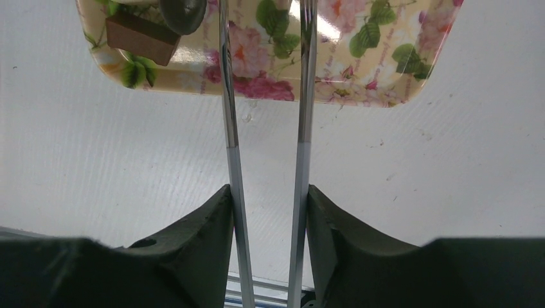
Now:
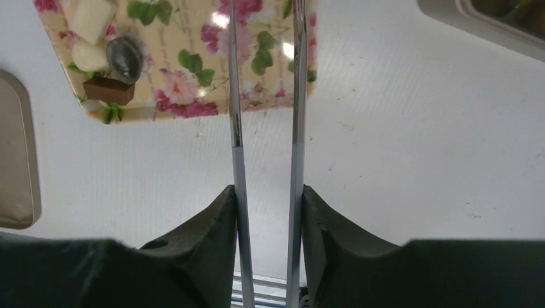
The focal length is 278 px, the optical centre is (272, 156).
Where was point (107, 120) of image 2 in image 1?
[131, 83]
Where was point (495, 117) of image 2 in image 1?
out of view
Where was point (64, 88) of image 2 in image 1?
[62, 20]
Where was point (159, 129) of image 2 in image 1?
[197, 105]
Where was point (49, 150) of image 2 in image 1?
[20, 109]
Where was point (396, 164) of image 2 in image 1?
[456, 182]
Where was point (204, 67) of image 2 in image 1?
[289, 31]
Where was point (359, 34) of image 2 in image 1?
[488, 29]
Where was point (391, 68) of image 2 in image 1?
[501, 77]
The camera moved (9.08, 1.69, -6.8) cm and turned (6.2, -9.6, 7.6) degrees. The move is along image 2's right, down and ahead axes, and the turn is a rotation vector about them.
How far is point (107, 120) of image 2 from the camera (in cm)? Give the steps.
In image 1: (131, 83)
Lens distortion: small
Without the rotation = (131, 83) rotated by (-6.2, 9.6, -7.6) degrees = (182, 133)
Shift in x = 182 − 107 = 75 px
Pixels from centre = 182 − 272 = -90 px
Depth = (focal length × move right − pixels from centre × move ahead) / shift = (278 × 9.08 − (-90) × (-6.8)) / 75 = (2524.24 − 612) / 75 = 1912.24 / 75 = 25.5 cm
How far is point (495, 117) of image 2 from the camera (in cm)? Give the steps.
In image 1: out of view, so can't triangulate
Estimated depth ≈ 27.8 cm
